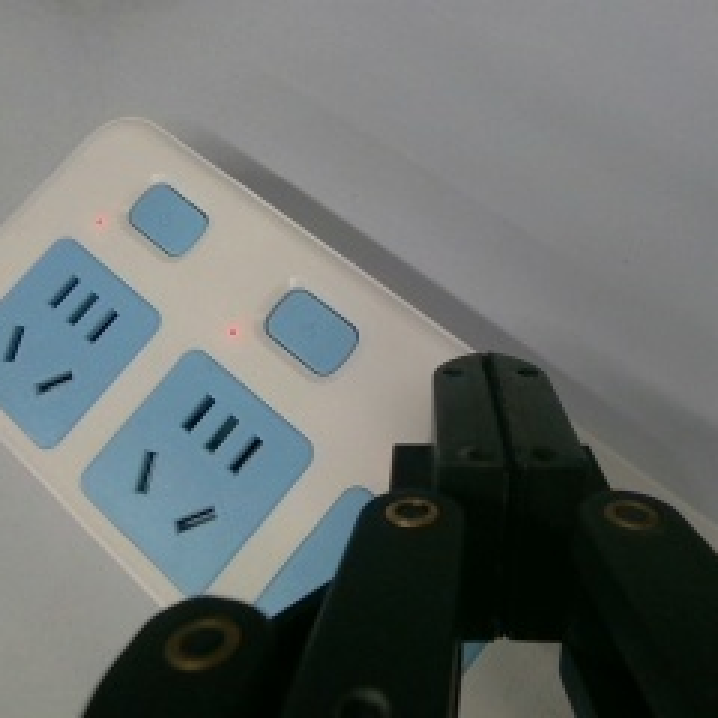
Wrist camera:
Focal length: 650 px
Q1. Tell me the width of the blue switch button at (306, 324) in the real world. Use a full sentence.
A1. From the image, the width of the blue switch button at (306, 324) is estimated at 0.011 meters.

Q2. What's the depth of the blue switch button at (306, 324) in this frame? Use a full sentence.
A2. Seen from the camera, the blue switch button at (306, 324) lies at a depth of 0.123 meters.

